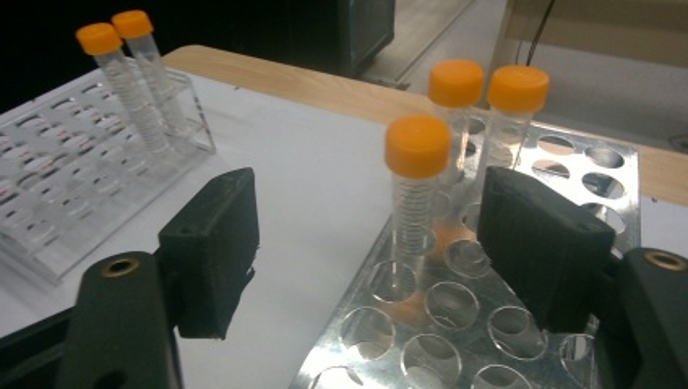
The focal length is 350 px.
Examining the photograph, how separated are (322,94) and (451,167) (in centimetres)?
28.9

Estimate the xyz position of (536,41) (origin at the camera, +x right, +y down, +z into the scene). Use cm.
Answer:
(65.8, -52.3, 119.6)

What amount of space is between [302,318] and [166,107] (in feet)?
0.617

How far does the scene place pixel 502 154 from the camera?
0.505 ft

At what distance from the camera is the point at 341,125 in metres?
0.340

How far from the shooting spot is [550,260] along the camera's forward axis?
0.076m

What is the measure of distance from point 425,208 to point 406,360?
53mm

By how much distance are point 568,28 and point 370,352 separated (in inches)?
54.66

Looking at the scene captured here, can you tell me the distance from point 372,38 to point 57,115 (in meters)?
1.653

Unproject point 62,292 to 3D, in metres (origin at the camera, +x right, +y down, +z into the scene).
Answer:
(-0.181, 0.063, 0.226)

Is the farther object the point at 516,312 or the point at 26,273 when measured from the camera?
the point at 26,273

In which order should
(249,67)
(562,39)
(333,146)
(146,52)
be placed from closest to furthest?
(146,52) → (333,146) → (249,67) → (562,39)

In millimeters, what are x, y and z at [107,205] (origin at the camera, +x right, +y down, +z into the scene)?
(-168, 8, 250)

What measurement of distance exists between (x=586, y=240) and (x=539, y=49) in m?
2.310

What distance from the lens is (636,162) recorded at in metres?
0.181

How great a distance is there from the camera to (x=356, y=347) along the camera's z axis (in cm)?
12.2

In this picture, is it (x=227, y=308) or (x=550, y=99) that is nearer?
(x=227, y=308)

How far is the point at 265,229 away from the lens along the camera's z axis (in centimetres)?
25.5

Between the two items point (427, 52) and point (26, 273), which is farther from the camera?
point (427, 52)

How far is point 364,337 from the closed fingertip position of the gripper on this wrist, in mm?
46

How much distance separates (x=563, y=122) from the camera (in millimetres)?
1456

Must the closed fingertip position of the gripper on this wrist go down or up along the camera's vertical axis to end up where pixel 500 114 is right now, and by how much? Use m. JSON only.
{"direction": "up", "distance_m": 0.039}

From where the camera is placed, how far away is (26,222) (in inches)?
8.15

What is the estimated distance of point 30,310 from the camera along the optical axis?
21.8 cm

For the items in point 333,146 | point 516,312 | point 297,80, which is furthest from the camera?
point 297,80

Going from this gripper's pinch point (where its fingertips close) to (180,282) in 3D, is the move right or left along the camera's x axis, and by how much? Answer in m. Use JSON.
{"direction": "left", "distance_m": 0.042}

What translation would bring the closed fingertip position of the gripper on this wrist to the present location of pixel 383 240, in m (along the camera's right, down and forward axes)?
(0.009, 0.014, 0.042)
